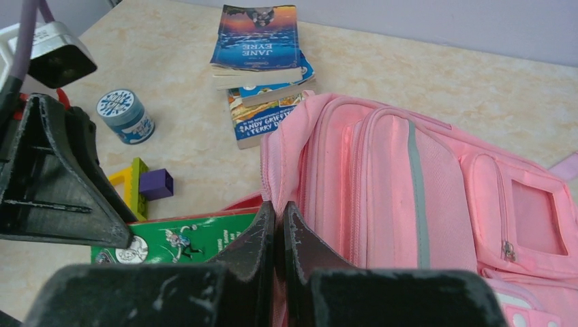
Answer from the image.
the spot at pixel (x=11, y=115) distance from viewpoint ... 20.0 cm
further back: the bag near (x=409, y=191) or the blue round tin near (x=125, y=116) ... the blue round tin
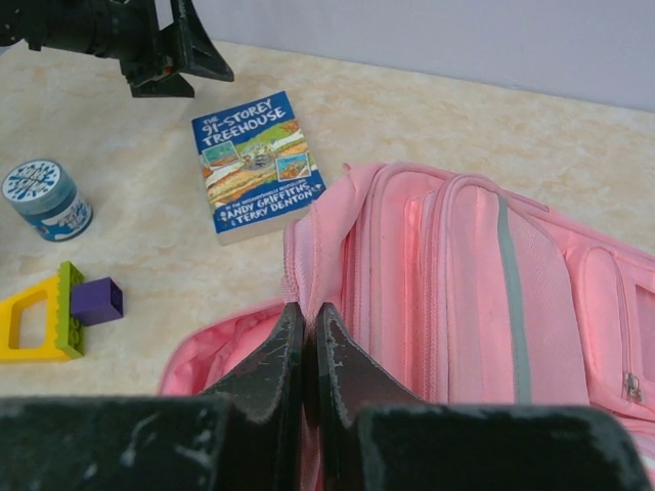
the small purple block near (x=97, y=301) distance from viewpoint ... 42.4 cm
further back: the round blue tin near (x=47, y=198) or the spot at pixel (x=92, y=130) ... the spot at pixel (x=92, y=130)
